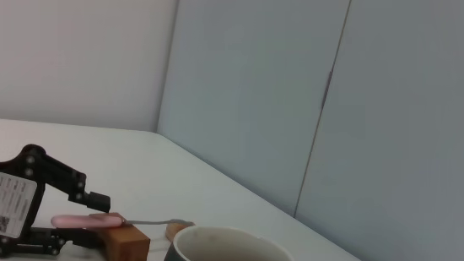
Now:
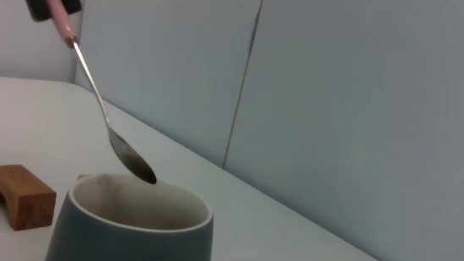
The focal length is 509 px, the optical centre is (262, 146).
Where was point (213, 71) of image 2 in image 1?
[286, 125]
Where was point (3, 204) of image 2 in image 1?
[103, 250]
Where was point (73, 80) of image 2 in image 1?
[155, 131]
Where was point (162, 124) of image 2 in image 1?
[236, 173]
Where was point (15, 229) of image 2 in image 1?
out of view
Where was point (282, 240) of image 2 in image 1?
out of view
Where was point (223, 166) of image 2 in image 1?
[295, 215]
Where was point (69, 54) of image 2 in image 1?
[154, 104]
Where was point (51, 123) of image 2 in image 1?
[138, 172]
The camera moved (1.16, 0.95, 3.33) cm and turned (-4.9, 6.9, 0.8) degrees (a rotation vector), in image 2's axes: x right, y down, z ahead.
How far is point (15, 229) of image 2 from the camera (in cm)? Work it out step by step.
In image 1: out of view, so can't triangulate
Depth ≈ 38.8 cm
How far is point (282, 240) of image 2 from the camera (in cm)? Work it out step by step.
In image 1: out of view, so can't triangulate
Depth ≈ 49.9 cm
